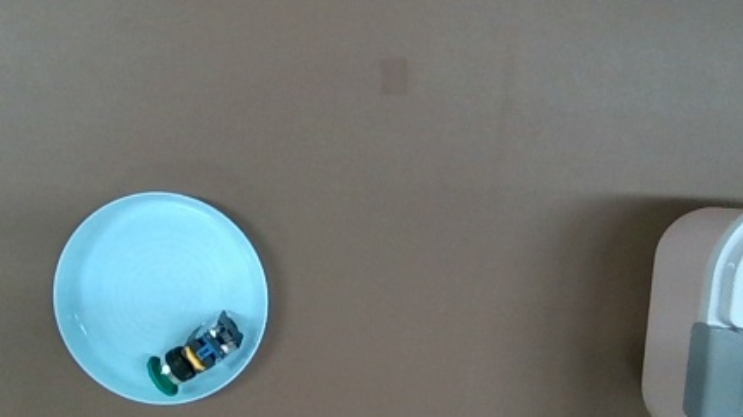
Any idea how wide the blue plate is?

183 mm

